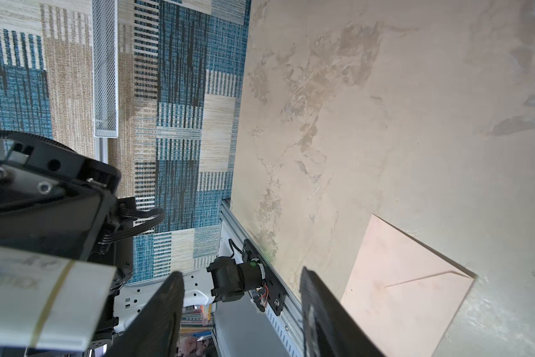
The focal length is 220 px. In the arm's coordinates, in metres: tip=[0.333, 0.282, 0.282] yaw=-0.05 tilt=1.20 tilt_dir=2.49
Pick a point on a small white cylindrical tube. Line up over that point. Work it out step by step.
Small white cylindrical tube: at (21, 295)
Spot straight below the gripper: (240, 285)
Error right in the image ≈ 0.000 m
Error up in the image ≈ 0.010 m, after correcting for the viewing angle (in raw pixels, the point is below the landing spot)
Image right, in the arm's axes = (cos(yaw), sin(yaw)) = (cos(-0.05), sin(-0.05)) = (0.999, -0.050)
Image up, in the arm's axes = (-sin(yaw), cos(yaw)) = (0.050, 0.999)
Move = error right * image right + error up * image up = 0.000 * (0.999, -0.050) + 0.010 * (0.050, 0.999) = (0.001, 0.010) m
Target = tip + move = (0.333, 0.282) + (0.001, 0.010) = (0.334, 0.292) m
Length of the move = sqrt(0.001^2 + 0.010^2) = 0.010 m
Lined up before the move (within 0.02 m)? 0.010 < 0.02, so yes
